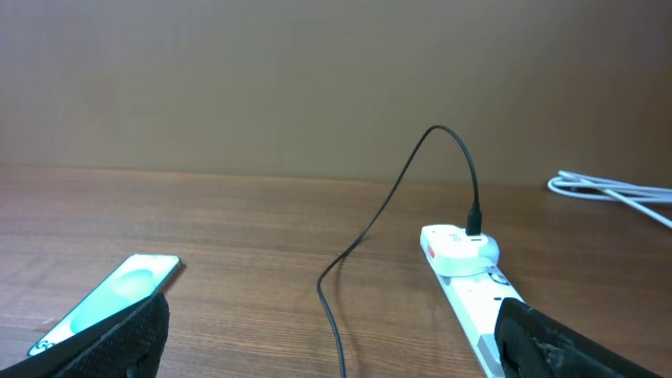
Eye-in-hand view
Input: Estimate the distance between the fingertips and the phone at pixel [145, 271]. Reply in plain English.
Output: The phone at pixel [145, 271] is 370 mm away.
